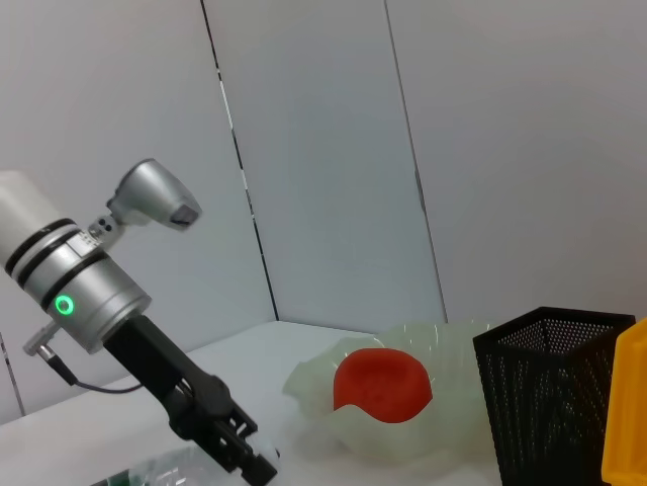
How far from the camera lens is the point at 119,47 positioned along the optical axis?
89.5 cm

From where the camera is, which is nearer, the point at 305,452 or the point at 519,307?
the point at 305,452

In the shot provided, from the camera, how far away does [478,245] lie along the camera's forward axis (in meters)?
0.655

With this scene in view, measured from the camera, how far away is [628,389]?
0.315 metres

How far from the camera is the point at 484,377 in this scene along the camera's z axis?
1.318ft

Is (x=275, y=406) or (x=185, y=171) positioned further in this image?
(x=185, y=171)

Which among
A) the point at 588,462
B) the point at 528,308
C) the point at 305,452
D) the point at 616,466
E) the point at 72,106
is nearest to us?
the point at 616,466

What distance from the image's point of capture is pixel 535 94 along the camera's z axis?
0.558 m

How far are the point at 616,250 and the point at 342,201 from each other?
371 millimetres

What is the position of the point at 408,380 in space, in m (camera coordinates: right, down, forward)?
(0.067, 0.115, 0.520)

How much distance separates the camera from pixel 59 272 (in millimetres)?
443

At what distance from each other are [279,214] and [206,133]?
0.574 feet

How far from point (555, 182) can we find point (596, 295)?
0.109 metres

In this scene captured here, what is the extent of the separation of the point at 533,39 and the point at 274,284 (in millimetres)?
597

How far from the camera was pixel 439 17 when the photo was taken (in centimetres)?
61.9

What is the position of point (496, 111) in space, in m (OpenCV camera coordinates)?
(0.161, -0.128, 0.594)

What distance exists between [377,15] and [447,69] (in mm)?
115

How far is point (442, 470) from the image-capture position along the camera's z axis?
461 millimetres

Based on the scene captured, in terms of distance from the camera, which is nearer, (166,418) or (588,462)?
(588,462)

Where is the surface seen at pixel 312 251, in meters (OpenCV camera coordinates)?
(-0.026, 0.011, 0.904)

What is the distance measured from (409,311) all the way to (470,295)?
0.108m

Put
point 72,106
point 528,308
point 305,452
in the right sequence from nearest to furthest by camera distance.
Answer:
point 305,452, point 528,308, point 72,106

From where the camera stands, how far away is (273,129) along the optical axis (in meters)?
0.901
